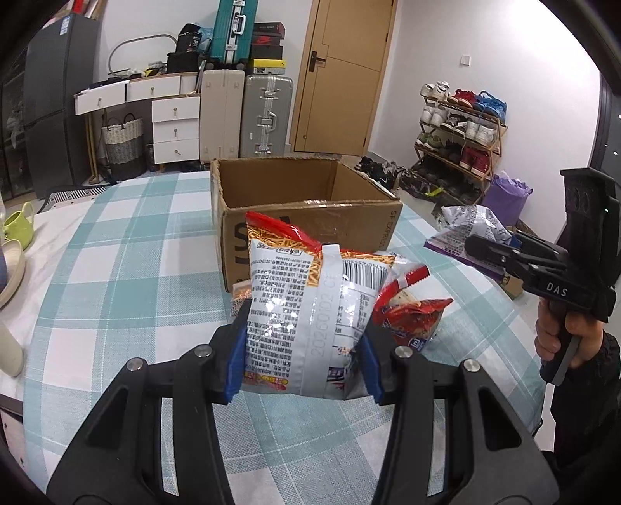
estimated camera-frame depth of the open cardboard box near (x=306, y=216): 271 millimeters
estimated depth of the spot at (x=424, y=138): 2036 millimeters
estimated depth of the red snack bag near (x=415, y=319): 209 millimeters
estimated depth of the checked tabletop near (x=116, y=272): 301 millimeters
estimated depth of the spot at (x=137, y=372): 57 millimeters
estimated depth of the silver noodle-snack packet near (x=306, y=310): 94 millimeters
